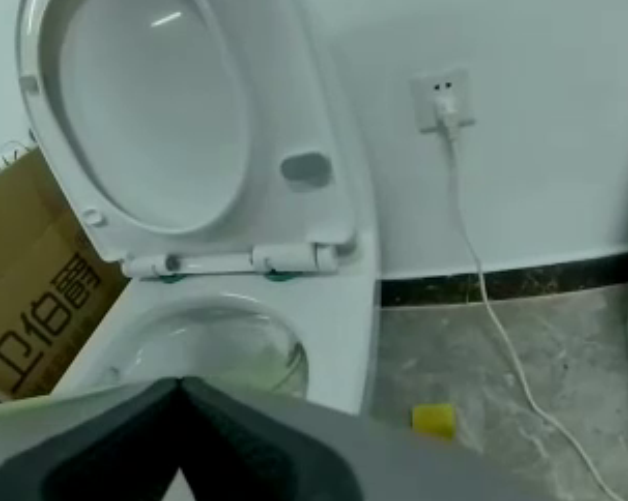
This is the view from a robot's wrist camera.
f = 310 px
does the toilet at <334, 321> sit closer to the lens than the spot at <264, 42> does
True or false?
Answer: False.
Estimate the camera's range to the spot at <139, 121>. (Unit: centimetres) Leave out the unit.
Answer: 26.8
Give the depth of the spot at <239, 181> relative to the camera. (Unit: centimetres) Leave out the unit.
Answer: 27.1
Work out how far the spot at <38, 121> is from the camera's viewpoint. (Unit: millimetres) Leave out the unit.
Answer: 261
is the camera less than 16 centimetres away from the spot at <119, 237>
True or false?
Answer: False.
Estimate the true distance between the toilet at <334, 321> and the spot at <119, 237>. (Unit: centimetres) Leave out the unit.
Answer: 29.4
